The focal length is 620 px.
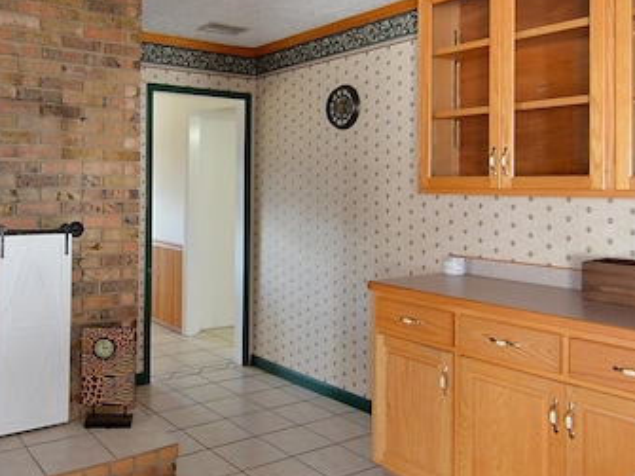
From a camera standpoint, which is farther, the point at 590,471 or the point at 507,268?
the point at 507,268

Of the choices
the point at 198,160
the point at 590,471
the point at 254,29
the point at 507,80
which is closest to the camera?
the point at 590,471

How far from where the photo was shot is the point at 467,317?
278cm

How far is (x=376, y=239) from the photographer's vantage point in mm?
4017

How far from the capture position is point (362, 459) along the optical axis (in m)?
3.47

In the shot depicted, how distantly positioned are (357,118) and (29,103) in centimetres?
208

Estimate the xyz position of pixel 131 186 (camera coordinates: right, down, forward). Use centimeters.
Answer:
(-102, -28, 327)

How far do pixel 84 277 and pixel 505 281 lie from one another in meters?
2.14

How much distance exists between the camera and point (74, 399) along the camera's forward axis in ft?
10.3

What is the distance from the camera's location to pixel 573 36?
9.09ft

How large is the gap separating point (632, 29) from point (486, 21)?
0.70m

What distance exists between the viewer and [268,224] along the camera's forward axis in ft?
15.9

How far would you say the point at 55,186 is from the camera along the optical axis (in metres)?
2.99

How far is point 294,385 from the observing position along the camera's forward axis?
464 cm

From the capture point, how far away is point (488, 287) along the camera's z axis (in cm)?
308

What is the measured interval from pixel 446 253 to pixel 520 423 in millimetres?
1159

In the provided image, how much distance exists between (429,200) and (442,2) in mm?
1094

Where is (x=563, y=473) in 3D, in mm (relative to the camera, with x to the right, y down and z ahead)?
(876, 846, 2508)

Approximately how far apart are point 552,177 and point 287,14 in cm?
196

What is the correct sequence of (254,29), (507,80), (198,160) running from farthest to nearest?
(198,160), (254,29), (507,80)

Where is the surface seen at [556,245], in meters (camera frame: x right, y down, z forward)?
(1.10, 0.02, 3.12)

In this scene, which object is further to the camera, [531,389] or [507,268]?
[507,268]
